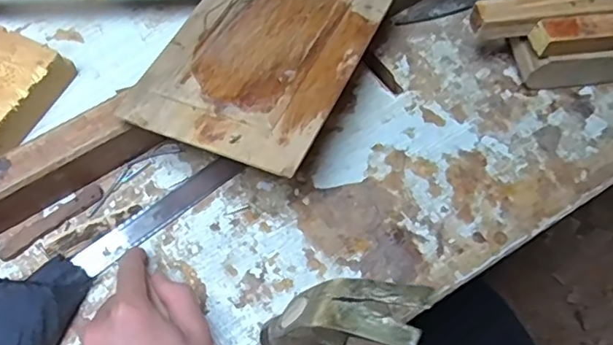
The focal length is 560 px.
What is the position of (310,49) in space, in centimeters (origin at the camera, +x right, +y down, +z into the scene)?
(0.1, -9.2, 44.2)

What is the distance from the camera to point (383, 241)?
0.449 metres

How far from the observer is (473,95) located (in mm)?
518

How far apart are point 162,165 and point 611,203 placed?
109.8 cm

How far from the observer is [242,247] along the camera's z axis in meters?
0.440

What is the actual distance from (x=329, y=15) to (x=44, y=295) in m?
0.305

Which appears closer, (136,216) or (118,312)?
(118,312)

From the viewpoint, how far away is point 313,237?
1.464 feet

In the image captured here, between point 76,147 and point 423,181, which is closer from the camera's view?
point 76,147

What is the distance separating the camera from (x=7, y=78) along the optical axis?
0.459m

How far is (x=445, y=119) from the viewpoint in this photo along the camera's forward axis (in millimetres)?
505

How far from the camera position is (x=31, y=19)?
1.772 ft

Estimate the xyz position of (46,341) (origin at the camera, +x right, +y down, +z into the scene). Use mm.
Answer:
(-185, 120, 373)

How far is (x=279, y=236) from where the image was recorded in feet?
1.463

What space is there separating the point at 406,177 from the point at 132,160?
0.229 m

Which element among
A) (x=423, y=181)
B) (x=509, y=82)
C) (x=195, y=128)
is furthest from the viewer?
(x=509, y=82)

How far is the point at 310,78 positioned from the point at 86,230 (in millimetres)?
207

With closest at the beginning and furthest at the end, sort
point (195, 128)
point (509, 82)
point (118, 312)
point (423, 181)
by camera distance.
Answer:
point (118, 312) → point (195, 128) → point (423, 181) → point (509, 82)

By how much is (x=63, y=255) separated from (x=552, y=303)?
1.057 metres

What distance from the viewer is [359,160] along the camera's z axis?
0.482 m

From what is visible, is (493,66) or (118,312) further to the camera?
(493,66)

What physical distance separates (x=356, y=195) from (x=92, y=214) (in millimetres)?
217

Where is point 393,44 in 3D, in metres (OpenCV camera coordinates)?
(0.077, -0.115, 0.542)
